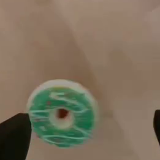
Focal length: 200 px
- distance camera to the tiny green-iced donut at x=60, y=121 (cm): 14
- distance camera to point x=78, y=155 (cm): 17
- distance camera to point x=123, y=147 (cm): 16
- distance camera to point x=91, y=53 (cm): 15
- distance camera to point x=101, y=68 (cm): 15
- distance camera to point x=57, y=70 (cm): 15
- point x=57, y=27 camera depth (cm): 14
